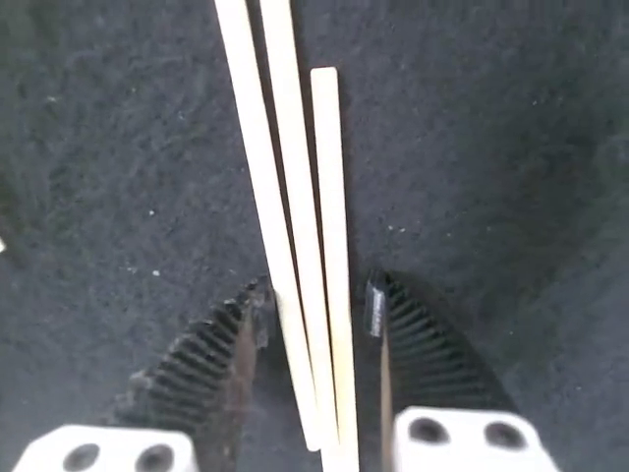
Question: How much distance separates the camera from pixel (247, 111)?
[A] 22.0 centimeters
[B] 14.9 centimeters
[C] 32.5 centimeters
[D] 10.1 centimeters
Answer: D

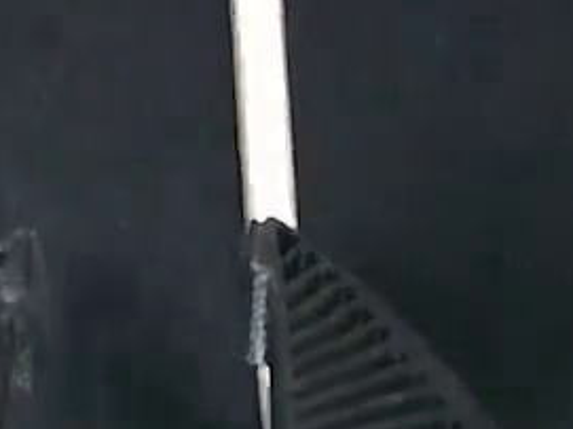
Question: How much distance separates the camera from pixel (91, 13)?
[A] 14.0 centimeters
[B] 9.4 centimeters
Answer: A

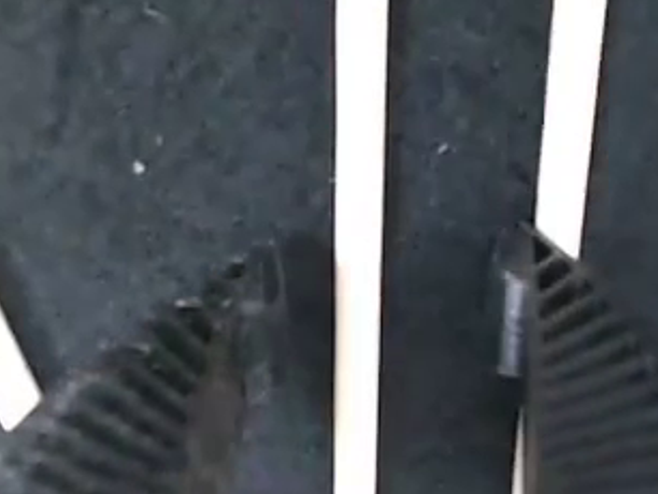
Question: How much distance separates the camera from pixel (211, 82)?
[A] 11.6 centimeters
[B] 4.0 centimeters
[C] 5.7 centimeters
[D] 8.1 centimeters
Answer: A

